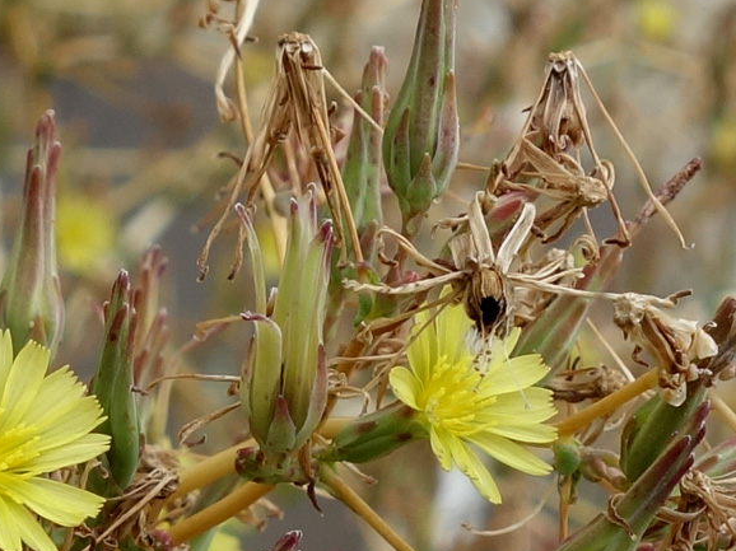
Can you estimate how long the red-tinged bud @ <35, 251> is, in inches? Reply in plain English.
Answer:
The overall length of the red-tinged bud @ <35, 251> works out to 0.5 inches.
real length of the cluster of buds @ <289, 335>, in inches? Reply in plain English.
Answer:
The real-world length of the cluster of buds @ <289, 335> comes to approximately 0.6 inches.
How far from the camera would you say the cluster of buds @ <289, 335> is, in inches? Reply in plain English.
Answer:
Measured from the camera, the cluster of buds @ <289, 335> is 4.7 inches away.
